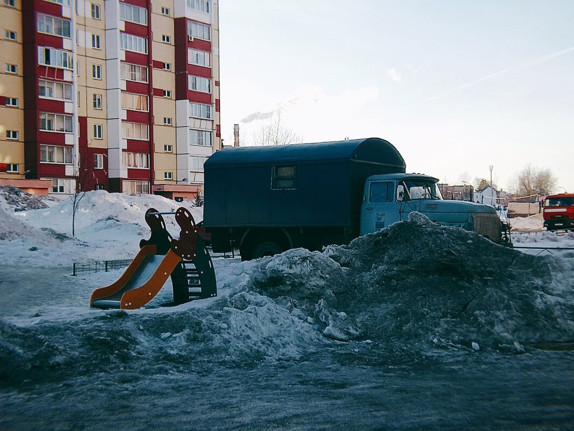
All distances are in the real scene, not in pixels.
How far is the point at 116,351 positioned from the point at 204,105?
167ft

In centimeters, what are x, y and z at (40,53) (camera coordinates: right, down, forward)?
(-2008, -1315, 4531)

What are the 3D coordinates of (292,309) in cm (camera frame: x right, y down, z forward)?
(8, 146, 878)

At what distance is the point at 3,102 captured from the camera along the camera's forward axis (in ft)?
145

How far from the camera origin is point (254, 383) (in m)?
6.15

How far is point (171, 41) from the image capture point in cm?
5473

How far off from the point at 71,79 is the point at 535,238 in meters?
37.9

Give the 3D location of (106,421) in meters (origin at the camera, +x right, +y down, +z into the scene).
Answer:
(-1.58, 1.80, 4.91)

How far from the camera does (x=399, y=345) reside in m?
7.91

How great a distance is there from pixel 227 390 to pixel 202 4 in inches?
2214

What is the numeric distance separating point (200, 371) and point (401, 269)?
15.1ft

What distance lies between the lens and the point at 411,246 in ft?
34.4

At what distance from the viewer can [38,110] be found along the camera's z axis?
148ft

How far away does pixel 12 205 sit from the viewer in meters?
37.9

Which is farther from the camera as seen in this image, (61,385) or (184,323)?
(184,323)

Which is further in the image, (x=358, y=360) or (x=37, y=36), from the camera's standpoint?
(x=37, y=36)

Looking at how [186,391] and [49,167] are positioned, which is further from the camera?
[49,167]

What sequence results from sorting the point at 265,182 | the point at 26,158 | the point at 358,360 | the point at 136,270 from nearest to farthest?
the point at 358,360
the point at 136,270
the point at 265,182
the point at 26,158

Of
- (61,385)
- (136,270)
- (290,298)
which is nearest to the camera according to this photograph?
(61,385)

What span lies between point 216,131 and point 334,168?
46.3m

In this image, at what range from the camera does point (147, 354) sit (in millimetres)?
7042

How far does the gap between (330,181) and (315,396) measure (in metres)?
9.41

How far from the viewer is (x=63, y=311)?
971 centimetres
